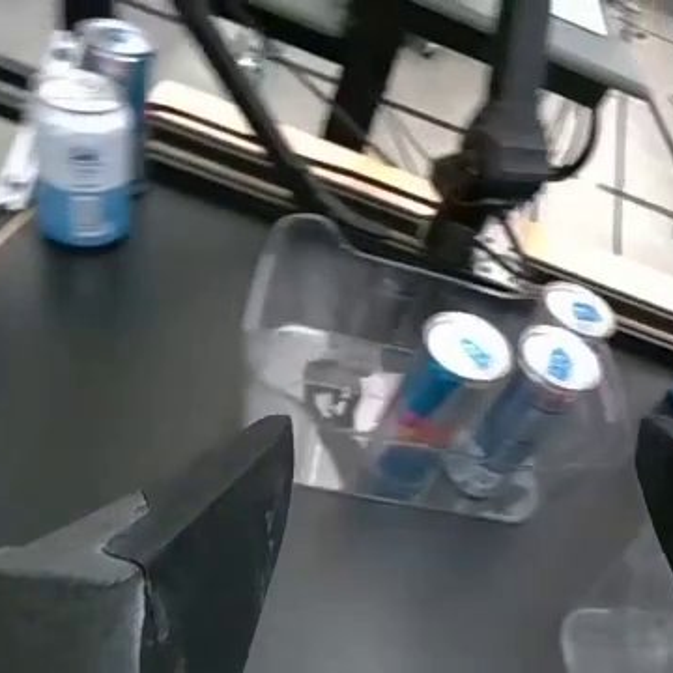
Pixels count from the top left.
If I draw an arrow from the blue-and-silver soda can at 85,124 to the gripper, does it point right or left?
Right
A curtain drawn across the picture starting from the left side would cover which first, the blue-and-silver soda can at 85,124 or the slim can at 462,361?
The blue-and-silver soda can
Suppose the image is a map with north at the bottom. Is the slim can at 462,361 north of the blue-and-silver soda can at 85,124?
Yes
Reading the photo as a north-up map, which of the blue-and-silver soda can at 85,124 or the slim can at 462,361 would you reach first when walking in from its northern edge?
The blue-and-silver soda can
